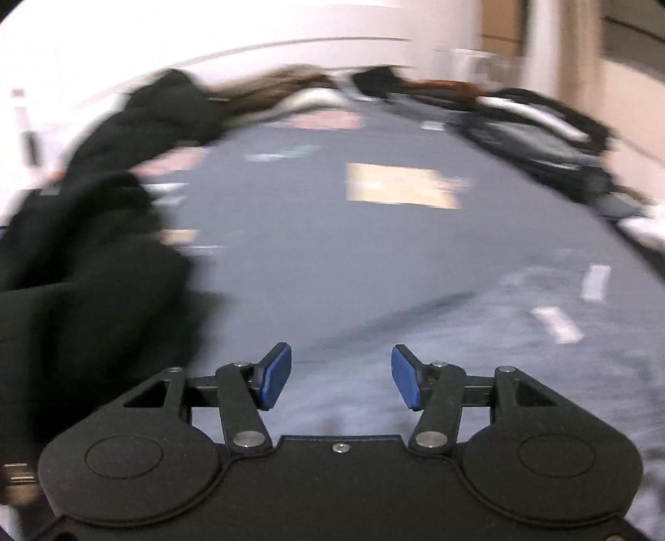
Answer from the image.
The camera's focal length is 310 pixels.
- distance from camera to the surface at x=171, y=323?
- 11.4 inches
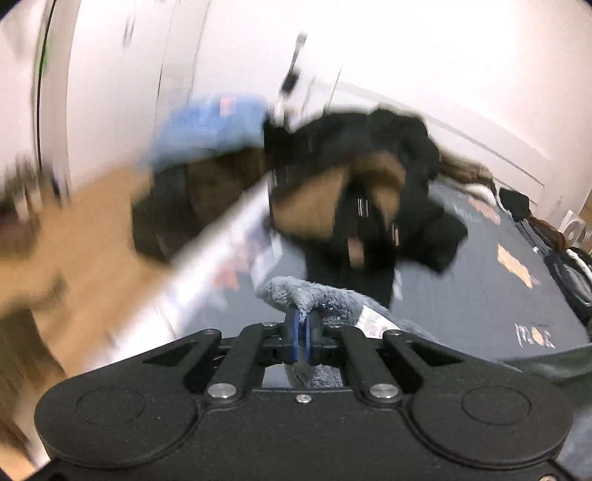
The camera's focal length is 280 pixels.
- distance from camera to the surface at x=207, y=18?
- 58.6 inches
